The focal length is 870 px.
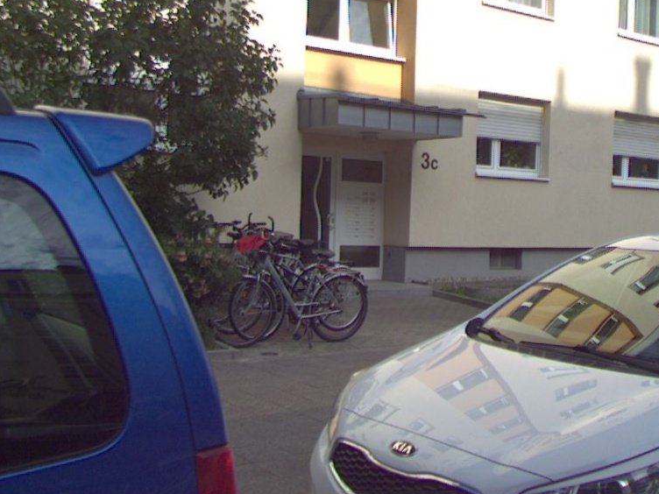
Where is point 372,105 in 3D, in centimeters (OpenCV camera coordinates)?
(62, -185, 1181)

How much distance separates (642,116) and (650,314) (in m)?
13.2

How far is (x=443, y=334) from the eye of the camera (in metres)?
3.89

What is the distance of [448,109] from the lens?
1246cm

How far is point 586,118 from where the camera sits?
51.5 feet

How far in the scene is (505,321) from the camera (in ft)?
13.3

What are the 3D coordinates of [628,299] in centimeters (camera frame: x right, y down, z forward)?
(176, 30, 499)

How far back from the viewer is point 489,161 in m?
15.1

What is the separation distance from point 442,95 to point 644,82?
16.8 ft

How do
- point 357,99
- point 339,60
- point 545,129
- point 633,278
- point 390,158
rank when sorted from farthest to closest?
point 545,129 → point 390,158 → point 339,60 → point 357,99 → point 633,278

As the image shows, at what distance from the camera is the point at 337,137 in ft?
43.8

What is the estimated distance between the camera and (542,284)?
14.1ft

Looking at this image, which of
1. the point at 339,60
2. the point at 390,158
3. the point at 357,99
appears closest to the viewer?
the point at 357,99

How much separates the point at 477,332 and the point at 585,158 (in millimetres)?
12635

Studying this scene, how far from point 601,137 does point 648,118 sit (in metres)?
1.70

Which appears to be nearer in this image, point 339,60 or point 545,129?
point 339,60

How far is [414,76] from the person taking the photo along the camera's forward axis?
1359 cm

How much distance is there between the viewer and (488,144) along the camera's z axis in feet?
49.5

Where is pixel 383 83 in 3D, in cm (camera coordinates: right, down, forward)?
(89, -247, 1363)

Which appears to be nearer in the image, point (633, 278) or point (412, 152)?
point (633, 278)

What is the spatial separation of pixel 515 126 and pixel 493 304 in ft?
37.0

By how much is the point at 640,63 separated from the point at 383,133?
20.3 ft

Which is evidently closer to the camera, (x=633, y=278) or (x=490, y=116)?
(x=633, y=278)
